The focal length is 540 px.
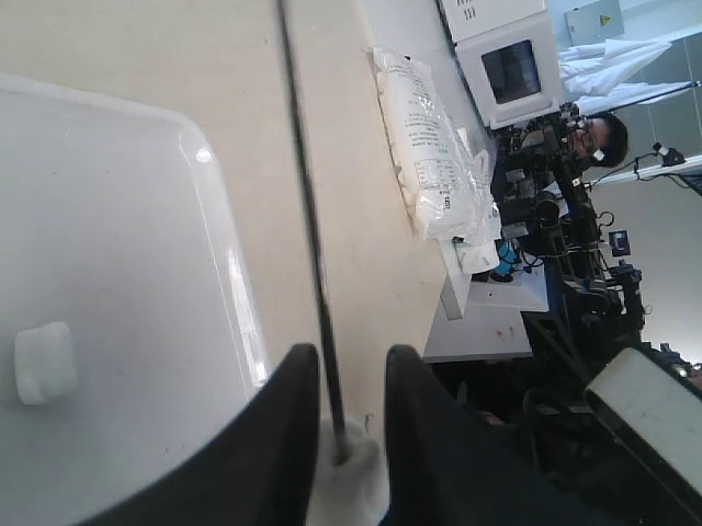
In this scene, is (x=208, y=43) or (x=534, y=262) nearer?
(x=208, y=43)

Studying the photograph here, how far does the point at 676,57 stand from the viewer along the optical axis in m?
4.524

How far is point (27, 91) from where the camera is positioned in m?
0.231

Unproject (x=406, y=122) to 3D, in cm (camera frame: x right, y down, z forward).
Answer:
(7.4, -15.3, 70.9)

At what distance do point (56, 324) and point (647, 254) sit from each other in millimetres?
4839

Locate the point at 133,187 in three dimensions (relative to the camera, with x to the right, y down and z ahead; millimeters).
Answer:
(-110, -26, 275)

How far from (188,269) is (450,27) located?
51.08 inches

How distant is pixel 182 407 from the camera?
269 mm

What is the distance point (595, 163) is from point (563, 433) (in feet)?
3.601

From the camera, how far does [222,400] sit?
295 mm

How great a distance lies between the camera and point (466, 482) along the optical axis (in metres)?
0.068

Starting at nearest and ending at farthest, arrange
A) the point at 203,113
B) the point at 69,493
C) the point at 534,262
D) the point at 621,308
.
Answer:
1. the point at 69,493
2. the point at 203,113
3. the point at 534,262
4. the point at 621,308

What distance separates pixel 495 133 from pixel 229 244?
1747 millimetres

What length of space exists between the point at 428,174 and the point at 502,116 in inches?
43.76

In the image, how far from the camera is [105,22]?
0.961 ft

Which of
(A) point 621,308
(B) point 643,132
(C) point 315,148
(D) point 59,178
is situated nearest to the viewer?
(D) point 59,178

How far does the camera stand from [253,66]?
0.433 metres

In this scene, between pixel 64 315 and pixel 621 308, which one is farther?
pixel 621 308

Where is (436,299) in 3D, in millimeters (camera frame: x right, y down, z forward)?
(120, 86, 752)

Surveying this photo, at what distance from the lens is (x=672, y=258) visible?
4.248 m

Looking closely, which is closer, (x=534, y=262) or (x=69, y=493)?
(x=69, y=493)

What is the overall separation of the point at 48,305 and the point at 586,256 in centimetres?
138.5

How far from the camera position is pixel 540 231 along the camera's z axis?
1435mm
